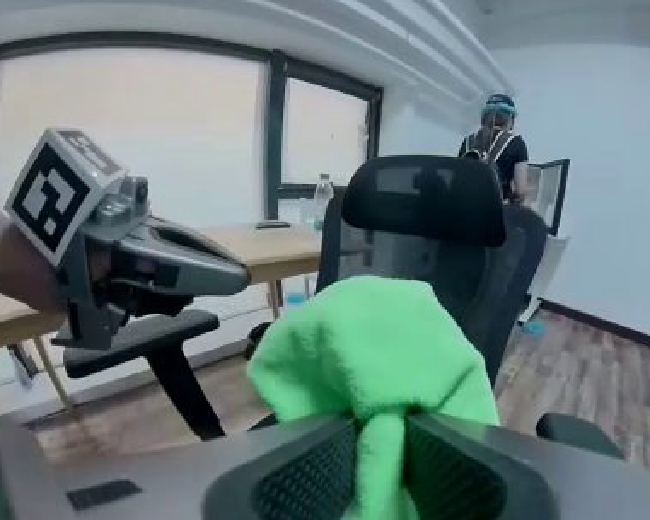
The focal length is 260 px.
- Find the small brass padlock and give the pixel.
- I'd need a view that shows the small brass padlock, and this one doesn't.
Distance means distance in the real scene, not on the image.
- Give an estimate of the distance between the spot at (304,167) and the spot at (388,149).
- The estimated distance from the spot at (388,149) to the spot at (304,167) is 73 cm.
